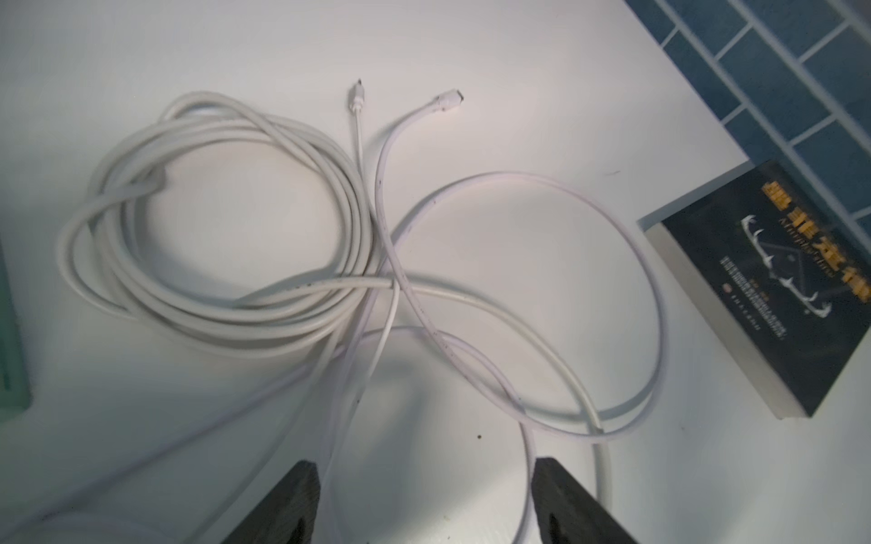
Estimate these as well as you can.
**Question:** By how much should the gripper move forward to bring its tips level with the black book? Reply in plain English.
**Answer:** For the fingertips to be even with the black book, the arm must advance 5.6 inches.

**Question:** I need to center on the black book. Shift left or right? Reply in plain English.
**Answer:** Compared with the jaws, the black book is off to the right.

